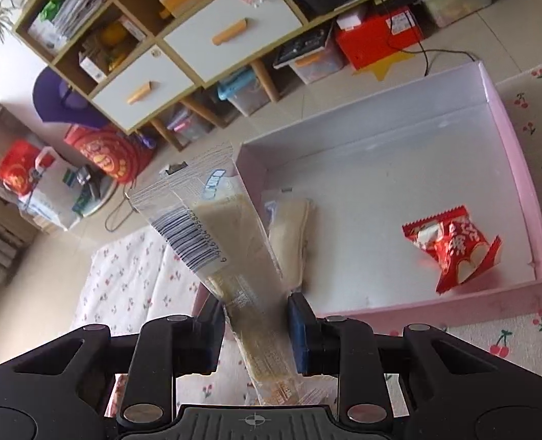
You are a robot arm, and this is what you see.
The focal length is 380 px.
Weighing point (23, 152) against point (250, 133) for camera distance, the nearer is point (250, 133).
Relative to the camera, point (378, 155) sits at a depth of 33.0 centimetres.
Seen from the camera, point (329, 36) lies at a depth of 98.5 centimetres.
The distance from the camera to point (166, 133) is 133.8 centimetres.
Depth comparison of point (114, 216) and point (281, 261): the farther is point (114, 216).
